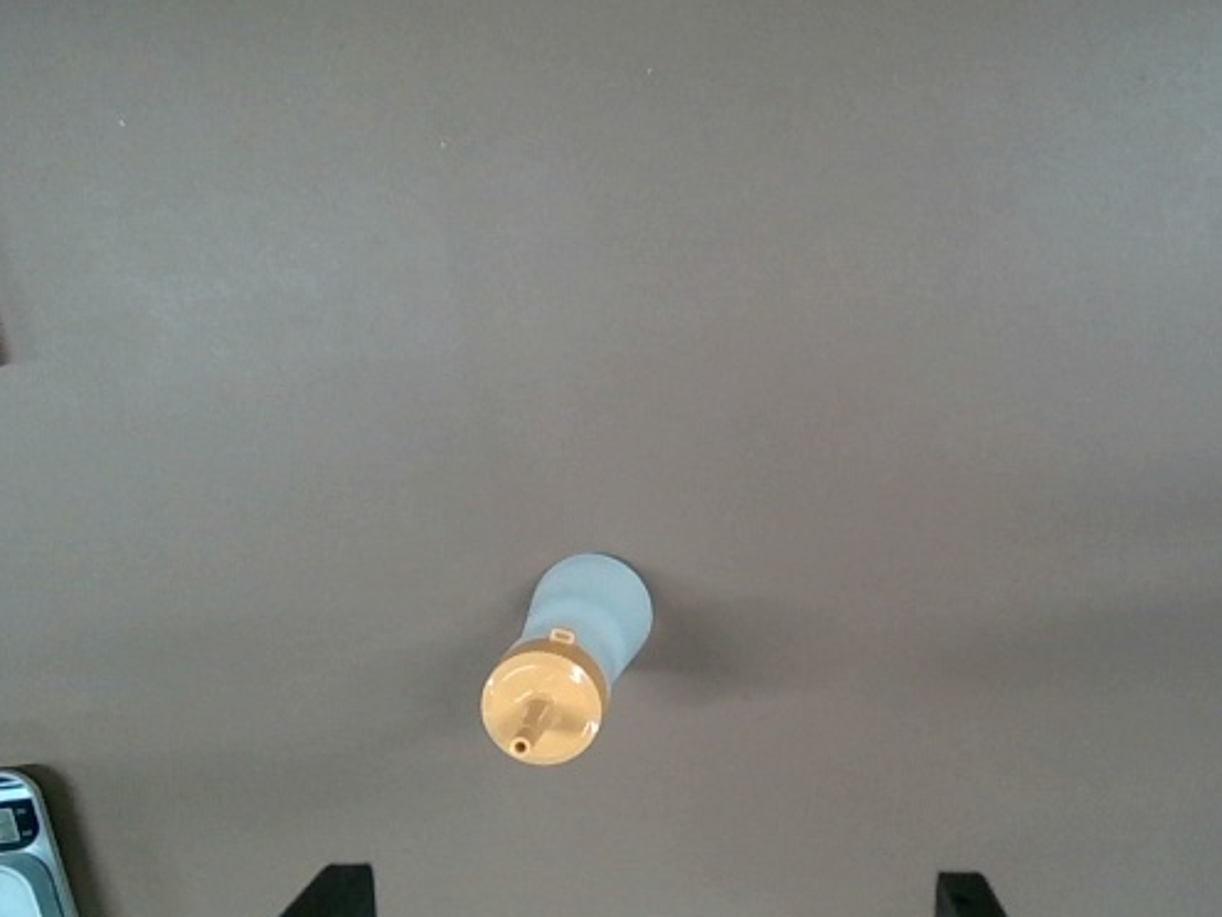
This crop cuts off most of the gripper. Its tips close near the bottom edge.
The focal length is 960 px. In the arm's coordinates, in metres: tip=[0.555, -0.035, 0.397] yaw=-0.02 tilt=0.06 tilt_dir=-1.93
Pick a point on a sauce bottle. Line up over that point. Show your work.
Sauce bottle: pixel (565, 664)
Going straight down, the gripper lands at: (714, 525)
Gap right in the picture ≈ -0.060 m
Gap up in the picture ≈ -0.034 m
Picture right, in the arm's axes = (cos(yaw), sin(yaw)) = (cos(-0.02), sin(-0.02)) = (1.000, -0.020)
Picture up, in the arm's axes = (-sin(yaw), cos(yaw)) = (0.020, 1.000)
Move = gap right × picture right + gap up × picture up = -0.060 × (1.000, -0.020) + (-0.034) × (0.020, 1.000) = (-0.061, -0.033) m
Goal = tip + move = (0.555, -0.035) + (-0.061, -0.033) = (0.494, -0.068) m
Distance to move = √((-0.061)² + (-0.033)²) = 0.069 m
Already lined up (within 0.02 m)? 0.069 ≥ 0.02, so no
